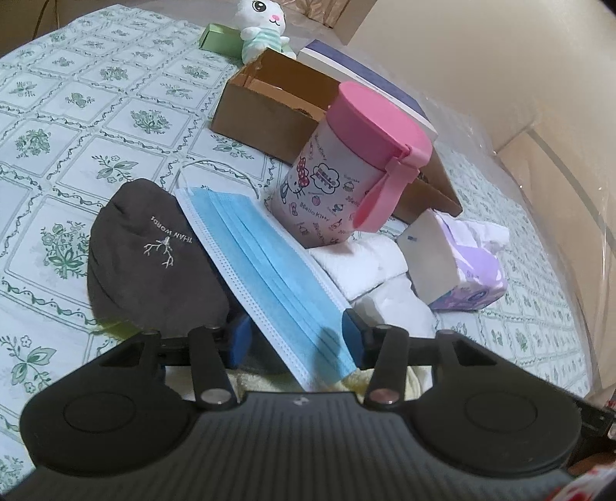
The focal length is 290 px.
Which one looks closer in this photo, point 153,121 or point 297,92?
point 153,121

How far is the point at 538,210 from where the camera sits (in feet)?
3.941

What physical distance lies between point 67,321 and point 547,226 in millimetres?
1800

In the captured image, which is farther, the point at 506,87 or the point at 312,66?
the point at 506,87

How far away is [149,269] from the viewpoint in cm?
14.5

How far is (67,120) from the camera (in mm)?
201

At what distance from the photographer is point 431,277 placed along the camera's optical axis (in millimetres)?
276

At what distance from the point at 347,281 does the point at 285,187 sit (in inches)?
3.92

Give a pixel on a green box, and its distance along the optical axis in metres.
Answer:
(219, 39), 0.429 metres

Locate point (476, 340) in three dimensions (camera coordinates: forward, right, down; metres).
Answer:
(0.300, 0.222, 0.121)

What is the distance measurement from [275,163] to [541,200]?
165.5cm

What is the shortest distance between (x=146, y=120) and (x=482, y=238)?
0.408 m

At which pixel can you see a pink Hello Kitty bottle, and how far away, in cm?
[346,169], 20.4 cm

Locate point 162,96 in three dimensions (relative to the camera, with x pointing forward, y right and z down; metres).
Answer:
(0.291, -0.170, -0.182)

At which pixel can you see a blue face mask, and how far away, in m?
(266, 265), 0.191 m

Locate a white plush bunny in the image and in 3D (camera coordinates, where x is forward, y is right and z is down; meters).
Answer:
(261, 27), at (0.402, -0.069, -0.386)

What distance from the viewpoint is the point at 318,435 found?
4.7 centimetres

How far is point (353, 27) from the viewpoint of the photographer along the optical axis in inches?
44.65

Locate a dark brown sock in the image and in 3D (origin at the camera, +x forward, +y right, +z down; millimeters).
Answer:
(153, 262), at (149, -84, 10)

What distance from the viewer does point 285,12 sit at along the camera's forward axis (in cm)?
130.9

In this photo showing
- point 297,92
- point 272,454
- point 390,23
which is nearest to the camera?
point 272,454

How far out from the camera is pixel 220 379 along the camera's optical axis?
2.58 inches
